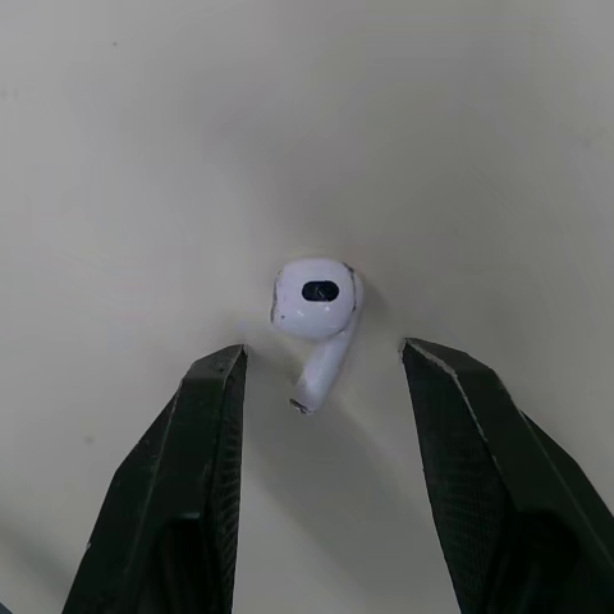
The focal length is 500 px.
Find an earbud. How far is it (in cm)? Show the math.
Position in the image: (319, 293)
Edges: (304, 412), (323, 258)
Size in pixels = sqrt((323 - 304)**2 + (412 - 258)**2) = 155 px
Real size ~ 3.1 cm
Distance = focal length * real size / size in pixels = 500 * 3.1 / 155 = 10.0 cm
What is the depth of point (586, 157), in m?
0.095
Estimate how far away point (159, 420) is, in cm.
7.3
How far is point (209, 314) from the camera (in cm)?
10.2
